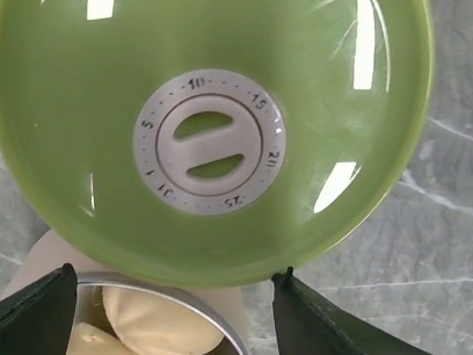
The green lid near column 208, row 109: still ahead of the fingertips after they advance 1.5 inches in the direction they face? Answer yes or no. no
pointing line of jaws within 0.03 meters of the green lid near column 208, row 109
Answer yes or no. no
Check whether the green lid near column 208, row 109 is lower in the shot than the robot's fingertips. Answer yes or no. no
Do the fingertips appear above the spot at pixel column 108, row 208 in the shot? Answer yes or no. no
